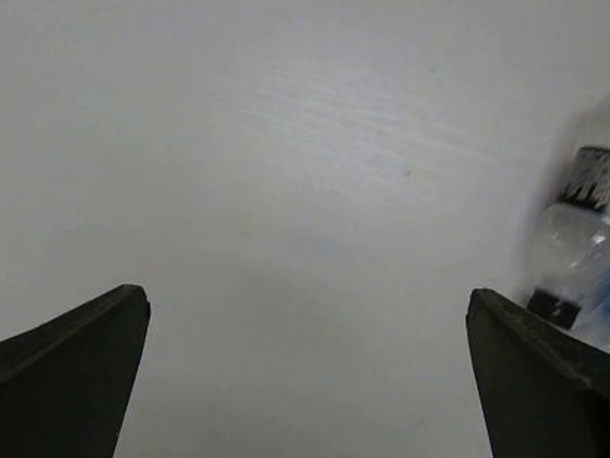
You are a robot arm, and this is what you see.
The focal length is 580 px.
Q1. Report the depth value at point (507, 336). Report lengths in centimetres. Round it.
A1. 11 cm

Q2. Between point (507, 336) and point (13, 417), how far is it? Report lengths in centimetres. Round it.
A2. 9 cm

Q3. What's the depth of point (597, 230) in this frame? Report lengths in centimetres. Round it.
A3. 34 cm

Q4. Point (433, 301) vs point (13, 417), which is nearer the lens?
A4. point (13, 417)

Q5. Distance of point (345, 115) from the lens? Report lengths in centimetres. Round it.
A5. 39 cm

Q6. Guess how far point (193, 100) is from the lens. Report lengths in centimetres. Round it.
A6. 39 cm

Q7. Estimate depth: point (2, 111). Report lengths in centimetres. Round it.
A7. 39 cm

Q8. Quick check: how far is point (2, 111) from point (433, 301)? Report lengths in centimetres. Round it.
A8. 31 cm

